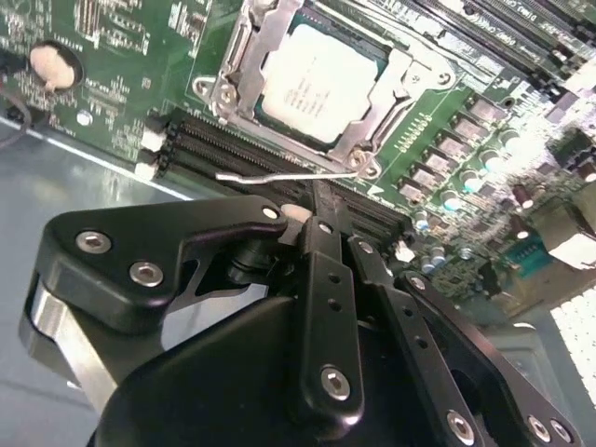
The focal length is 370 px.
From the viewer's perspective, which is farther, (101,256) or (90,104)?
(90,104)

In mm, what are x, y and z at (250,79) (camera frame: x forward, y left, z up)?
(166, 21, 64)

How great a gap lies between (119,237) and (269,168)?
0.133 m

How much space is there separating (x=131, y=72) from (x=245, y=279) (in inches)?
5.10

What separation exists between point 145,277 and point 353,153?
0.447 ft

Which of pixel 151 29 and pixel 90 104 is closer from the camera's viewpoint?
pixel 151 29

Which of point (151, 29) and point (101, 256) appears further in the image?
point (151, 29)

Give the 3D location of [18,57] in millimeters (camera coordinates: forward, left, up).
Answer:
(177, 135, 80)

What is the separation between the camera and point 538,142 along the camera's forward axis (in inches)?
6.95

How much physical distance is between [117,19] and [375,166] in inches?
5.48

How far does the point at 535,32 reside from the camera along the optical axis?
0.144m

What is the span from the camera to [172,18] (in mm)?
158

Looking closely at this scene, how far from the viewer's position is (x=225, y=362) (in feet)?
0.216

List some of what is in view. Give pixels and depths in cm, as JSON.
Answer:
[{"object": "cpu", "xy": [321, 84], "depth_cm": 16.2}]

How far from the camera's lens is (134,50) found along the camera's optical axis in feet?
0.557

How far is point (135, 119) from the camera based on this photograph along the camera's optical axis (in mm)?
194

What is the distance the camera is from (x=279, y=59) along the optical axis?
15.7cm

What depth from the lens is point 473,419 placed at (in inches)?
2.70
